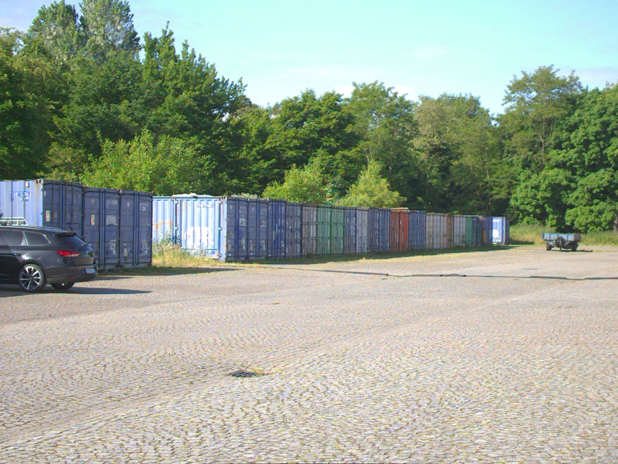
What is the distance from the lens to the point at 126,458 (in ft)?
29.2

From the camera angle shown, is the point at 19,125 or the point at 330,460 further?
the point at 19,125

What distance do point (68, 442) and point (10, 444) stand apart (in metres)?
0.43

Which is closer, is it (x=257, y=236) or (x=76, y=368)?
(x=76, y=368)

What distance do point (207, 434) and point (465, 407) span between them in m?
2.55

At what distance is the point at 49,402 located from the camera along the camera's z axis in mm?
11672

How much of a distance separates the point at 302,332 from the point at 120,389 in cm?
732

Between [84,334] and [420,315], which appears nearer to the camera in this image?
[84,334]

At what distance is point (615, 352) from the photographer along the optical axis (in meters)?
16.6

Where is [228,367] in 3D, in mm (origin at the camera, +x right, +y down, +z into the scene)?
(-930, 1551, 15263)

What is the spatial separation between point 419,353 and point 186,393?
15.1 ft

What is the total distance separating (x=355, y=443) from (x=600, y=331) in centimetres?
1132

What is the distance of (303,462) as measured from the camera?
8.77 metres

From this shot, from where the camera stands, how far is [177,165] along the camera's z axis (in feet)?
204

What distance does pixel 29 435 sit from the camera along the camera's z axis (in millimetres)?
10230

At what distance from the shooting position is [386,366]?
15.3 metres

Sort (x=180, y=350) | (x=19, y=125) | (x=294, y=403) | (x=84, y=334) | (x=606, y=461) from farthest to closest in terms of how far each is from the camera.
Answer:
(x=19, y=125)
(x=84, y=334)
(x=180, y=350)
(x=294, y=403)
(x=606, y=461)

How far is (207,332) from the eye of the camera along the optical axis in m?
19.5

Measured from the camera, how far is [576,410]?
11.1m

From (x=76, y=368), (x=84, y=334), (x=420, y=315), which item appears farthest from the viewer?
(x=420, y=315)

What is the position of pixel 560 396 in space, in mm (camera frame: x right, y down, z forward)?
(2292, 1487, 12052)

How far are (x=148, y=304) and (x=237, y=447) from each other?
58.4 feet

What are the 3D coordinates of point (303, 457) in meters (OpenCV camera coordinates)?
(-0.04, 1.49, 8.82)
